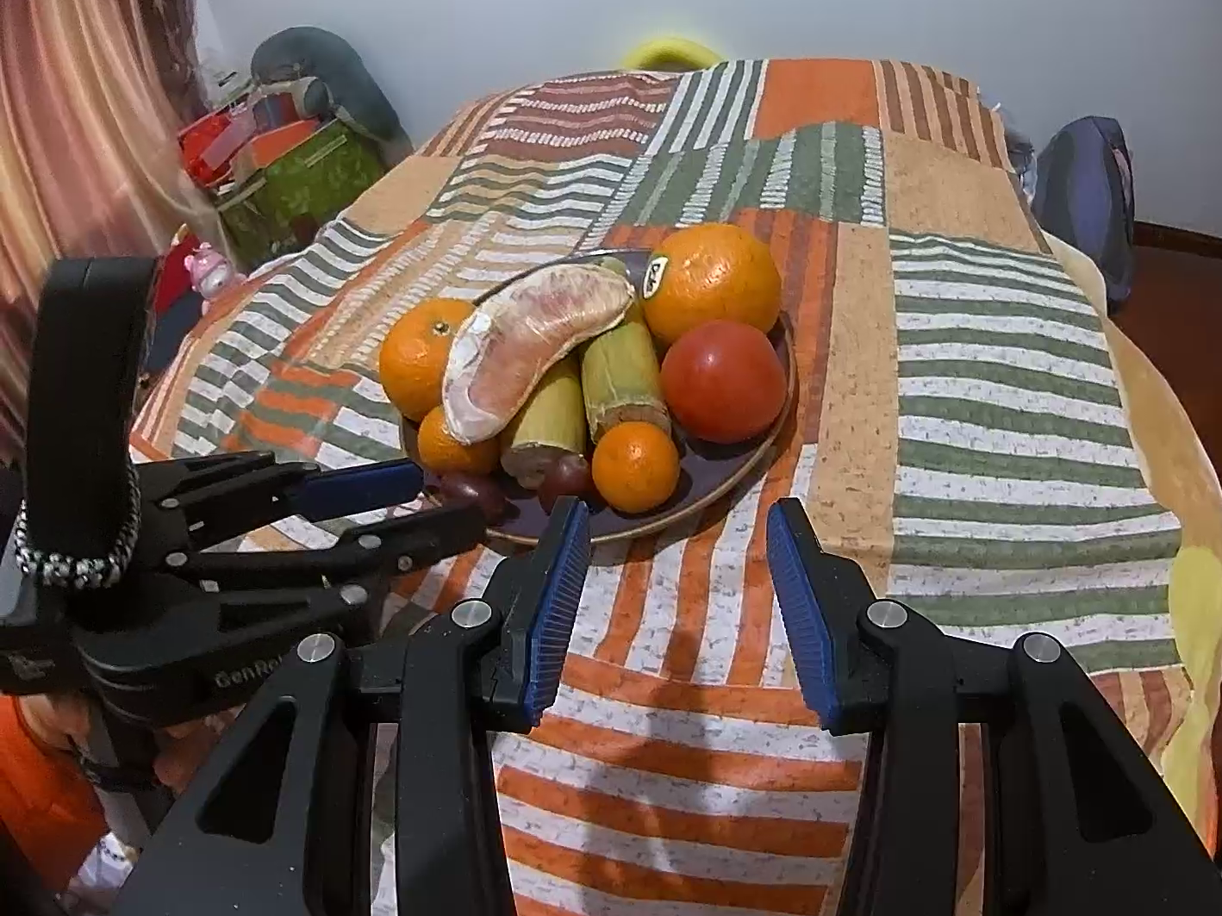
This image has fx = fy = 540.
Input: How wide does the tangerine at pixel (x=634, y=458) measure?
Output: ~3.2 centimetres
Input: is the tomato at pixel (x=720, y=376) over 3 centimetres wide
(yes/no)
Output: yes
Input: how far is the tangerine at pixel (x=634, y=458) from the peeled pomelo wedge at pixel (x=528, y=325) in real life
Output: ~7.5 centimetres
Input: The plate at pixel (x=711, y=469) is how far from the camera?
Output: ~20.7 centimetres
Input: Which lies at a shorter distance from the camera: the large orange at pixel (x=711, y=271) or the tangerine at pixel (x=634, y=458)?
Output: the tangerine
